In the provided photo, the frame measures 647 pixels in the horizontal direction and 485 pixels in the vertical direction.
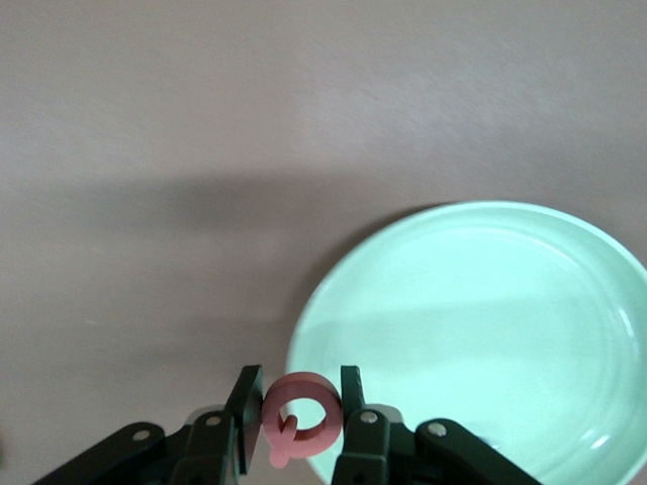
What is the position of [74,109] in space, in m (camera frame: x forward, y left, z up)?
(0.206, 0.134, 0.072)

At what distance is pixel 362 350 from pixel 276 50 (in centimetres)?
16.8

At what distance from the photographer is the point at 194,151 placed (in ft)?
0.684

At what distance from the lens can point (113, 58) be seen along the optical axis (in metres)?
0.200

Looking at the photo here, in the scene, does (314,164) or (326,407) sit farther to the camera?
(314,164)

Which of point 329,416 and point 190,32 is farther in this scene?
point 190,32

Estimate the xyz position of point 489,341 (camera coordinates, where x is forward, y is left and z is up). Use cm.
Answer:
(22.0, -9.3, -5.5)

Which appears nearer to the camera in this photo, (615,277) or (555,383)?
(615,277)

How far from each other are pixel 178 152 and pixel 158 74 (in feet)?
0.132

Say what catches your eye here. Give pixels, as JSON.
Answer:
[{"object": "red round capital", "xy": [297, 416]}]

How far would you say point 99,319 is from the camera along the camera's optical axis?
23.1 centimetres

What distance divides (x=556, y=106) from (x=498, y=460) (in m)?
0.176

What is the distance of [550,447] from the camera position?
23.0cm

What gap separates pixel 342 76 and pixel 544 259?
143 mm

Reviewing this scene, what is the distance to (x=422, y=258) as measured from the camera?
211 millimetres

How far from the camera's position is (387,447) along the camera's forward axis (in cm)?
10.2

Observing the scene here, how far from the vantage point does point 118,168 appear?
212 millimetres

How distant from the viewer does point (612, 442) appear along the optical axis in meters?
0.217
